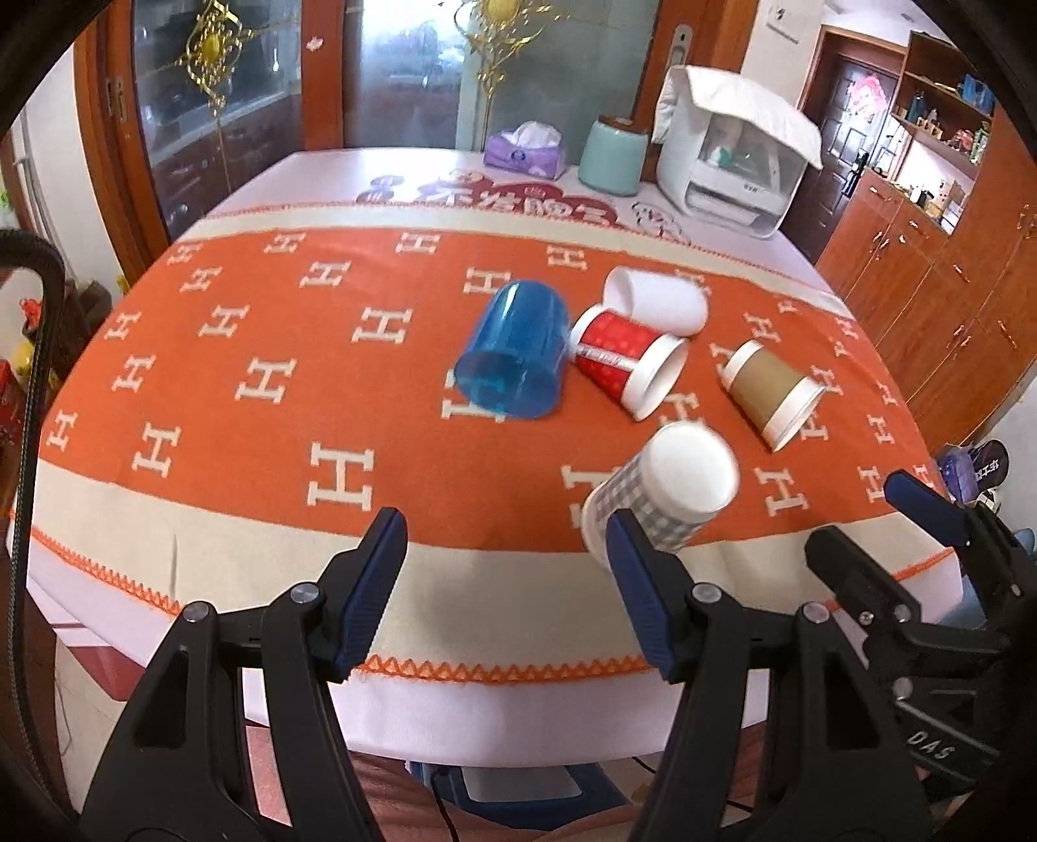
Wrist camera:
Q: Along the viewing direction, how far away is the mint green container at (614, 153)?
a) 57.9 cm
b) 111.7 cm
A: a) 57.9 cm
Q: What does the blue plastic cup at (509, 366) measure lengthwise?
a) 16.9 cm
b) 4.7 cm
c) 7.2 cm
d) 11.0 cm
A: d) 11.0 cm
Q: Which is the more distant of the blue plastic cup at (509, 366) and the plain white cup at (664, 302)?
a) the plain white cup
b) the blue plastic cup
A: a) the plain white cup
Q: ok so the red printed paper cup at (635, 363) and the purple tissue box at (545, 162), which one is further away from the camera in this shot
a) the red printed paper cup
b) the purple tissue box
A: b) the purple tissue box
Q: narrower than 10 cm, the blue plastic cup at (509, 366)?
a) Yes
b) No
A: a) Yes
